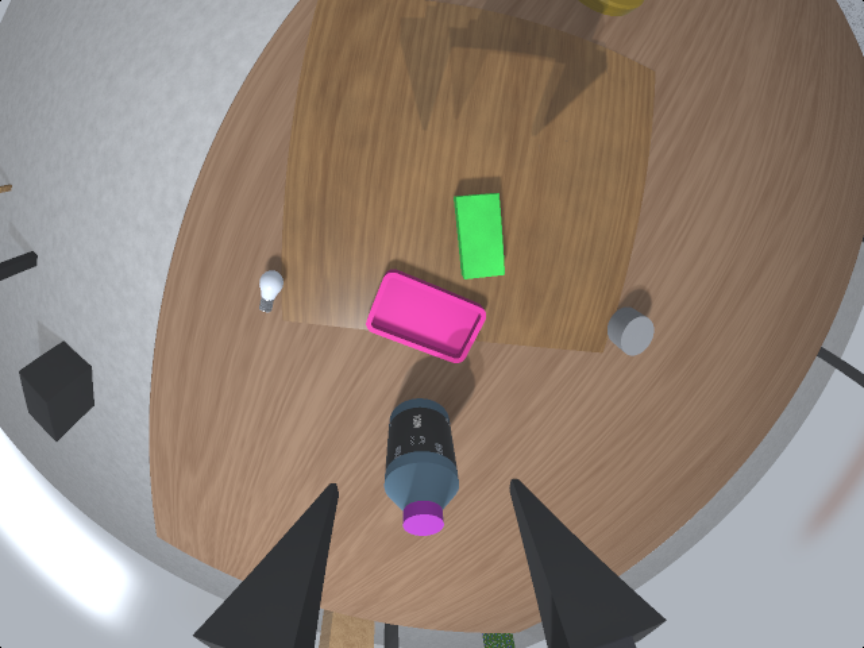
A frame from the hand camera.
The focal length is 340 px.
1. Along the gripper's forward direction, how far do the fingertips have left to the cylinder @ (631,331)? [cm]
Close to 16 cm.
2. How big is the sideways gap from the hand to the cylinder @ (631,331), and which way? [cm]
About 19 cm right.
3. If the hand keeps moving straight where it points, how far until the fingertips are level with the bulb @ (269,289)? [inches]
About 7 in along the axis.
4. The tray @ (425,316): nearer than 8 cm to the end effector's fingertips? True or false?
false
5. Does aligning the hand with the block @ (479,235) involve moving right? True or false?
true
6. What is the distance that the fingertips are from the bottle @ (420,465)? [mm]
Close to 136 mm.
